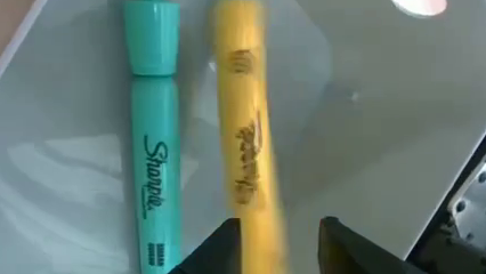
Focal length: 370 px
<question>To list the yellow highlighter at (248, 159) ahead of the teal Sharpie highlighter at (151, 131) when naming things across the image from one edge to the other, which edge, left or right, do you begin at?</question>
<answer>Right.</answer>
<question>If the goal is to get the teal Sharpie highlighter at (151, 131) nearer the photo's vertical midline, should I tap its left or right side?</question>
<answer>Left.</answer>
